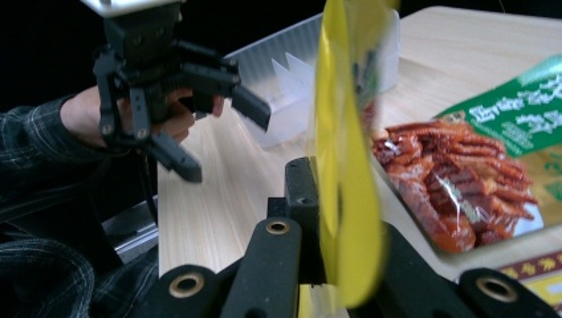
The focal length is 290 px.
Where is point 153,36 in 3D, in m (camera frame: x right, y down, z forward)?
(-0.097, -0.093, 0.218)

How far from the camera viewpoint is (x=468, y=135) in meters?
0.275

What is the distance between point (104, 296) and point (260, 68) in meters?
0.370

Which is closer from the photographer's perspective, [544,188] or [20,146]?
[544,188]

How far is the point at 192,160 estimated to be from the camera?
18.6 centimetres

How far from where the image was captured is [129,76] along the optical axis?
0.217m

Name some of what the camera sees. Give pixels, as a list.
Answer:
- pouch (345,164)

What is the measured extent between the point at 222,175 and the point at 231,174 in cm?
1.3

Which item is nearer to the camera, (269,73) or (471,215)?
(471,215)

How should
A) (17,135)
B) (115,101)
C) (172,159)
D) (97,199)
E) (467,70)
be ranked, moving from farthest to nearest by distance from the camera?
(97,199)
(467,70)
(17,135)
(115,101)
(172,159)

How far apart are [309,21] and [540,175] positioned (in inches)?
13.86

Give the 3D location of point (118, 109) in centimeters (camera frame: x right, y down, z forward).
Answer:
(-12.6, -3.9, 22.3)

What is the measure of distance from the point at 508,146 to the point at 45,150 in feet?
1.474

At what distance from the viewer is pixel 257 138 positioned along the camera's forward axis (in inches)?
14.31

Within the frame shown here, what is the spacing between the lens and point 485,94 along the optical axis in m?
0.316

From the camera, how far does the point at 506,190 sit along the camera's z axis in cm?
22.3

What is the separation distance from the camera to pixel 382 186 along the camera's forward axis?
10.80 inches

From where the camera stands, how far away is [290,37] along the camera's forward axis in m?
0.447
